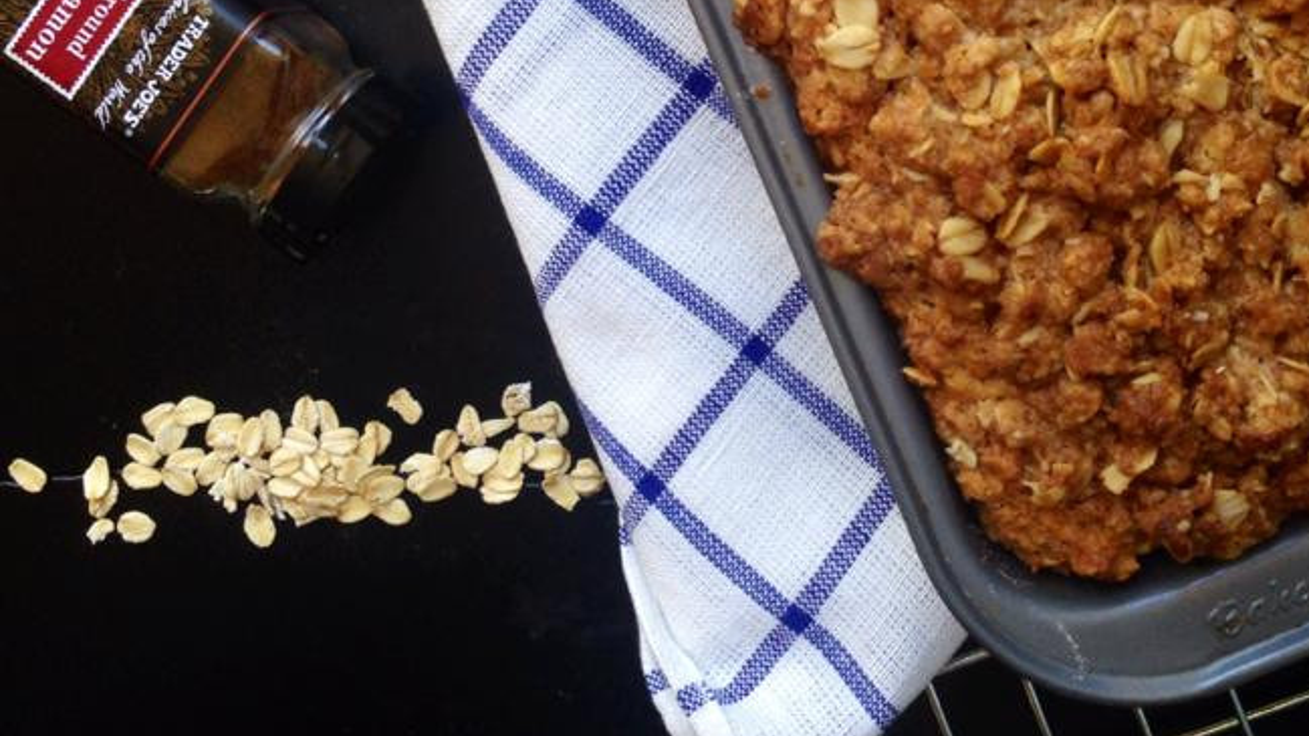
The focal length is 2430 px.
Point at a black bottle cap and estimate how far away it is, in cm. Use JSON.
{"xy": [329, 168], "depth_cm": 49.2}
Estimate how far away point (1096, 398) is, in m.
0.41
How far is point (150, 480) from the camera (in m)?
0.53
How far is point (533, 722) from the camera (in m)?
0.53
